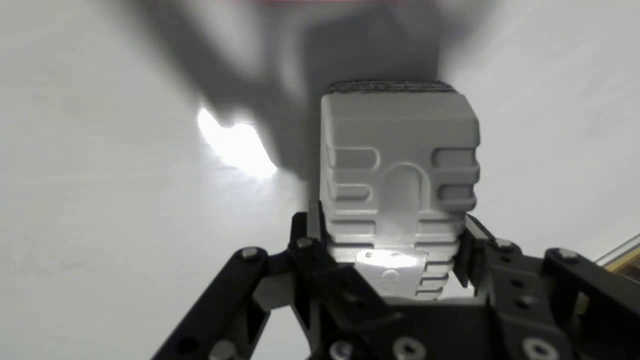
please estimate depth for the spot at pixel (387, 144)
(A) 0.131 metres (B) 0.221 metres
A

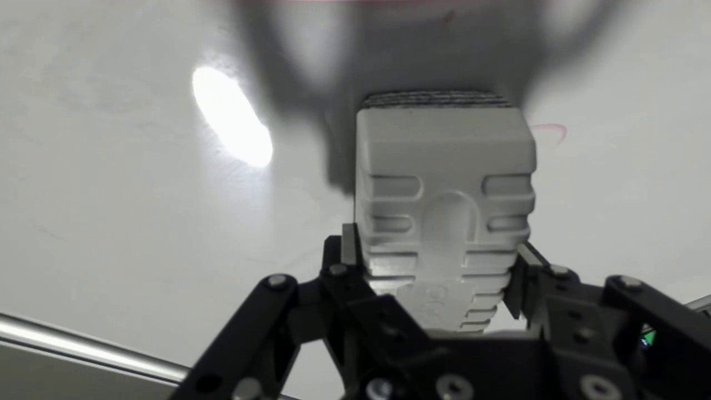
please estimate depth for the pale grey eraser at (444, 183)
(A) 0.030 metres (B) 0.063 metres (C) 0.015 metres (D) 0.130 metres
D

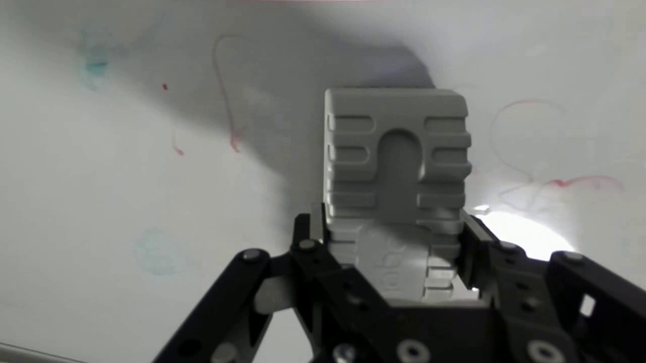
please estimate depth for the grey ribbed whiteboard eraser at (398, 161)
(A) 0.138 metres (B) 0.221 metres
A

